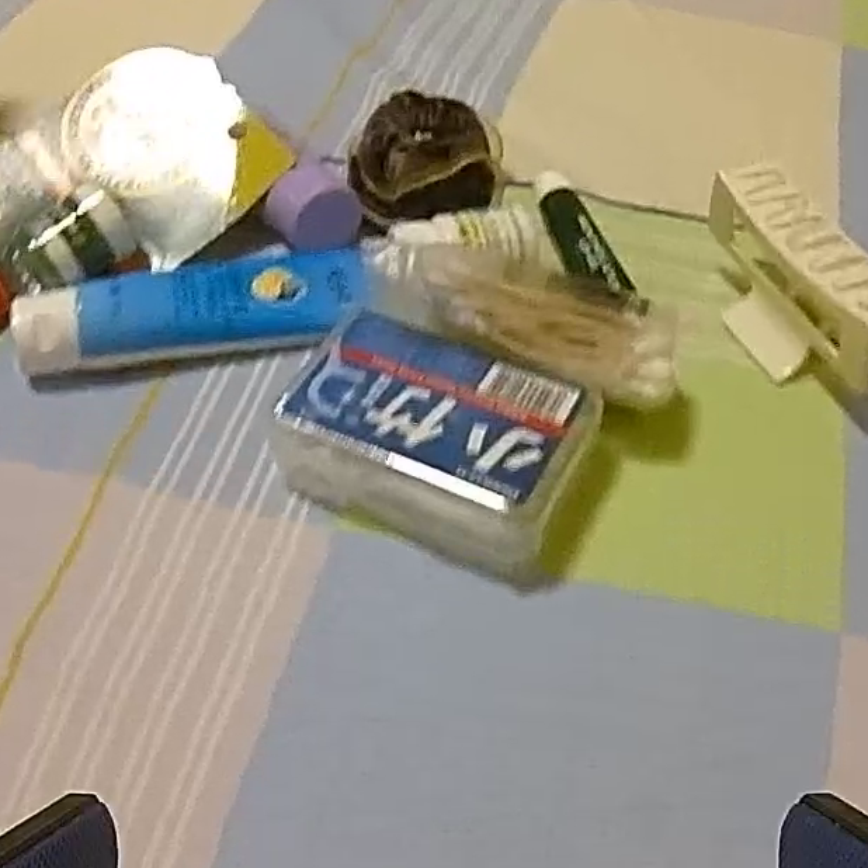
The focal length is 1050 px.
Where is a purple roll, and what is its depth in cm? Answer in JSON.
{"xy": [312, 205], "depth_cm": 35.8}
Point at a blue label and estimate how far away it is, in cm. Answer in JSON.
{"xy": [436, 444], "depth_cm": 28.9}
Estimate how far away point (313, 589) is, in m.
0.30
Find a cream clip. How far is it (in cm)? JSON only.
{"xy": [822, 283], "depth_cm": 30.7}
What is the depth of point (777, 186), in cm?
33.3
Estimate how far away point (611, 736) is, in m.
0.27
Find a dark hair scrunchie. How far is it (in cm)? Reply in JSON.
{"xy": [422, 156], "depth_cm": 35.8}
